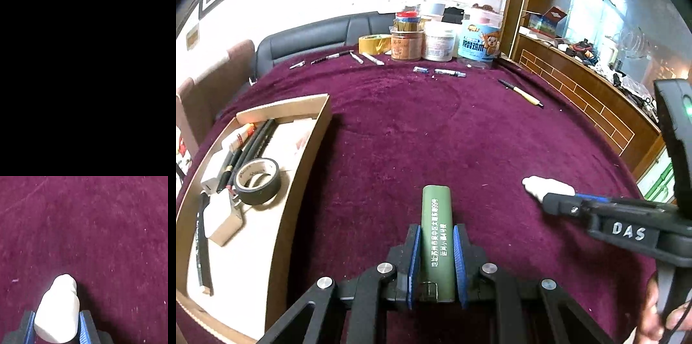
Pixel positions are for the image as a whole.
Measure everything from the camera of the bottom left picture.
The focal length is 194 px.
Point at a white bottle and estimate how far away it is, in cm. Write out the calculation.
Position in the image: (58, 311)
Edges: (38, 306), (79, 311)
Size in the image = √((79 − 38)² + (311 − 306)²) = 41 px
Actual size ≈ 2.5 cm
Distance = focal length × actual size / size in the image = 194 × 2.5 / 41 = 11.8 cm
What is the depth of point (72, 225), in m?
0.195
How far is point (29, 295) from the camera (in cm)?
16.8
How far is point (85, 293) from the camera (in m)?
0.156
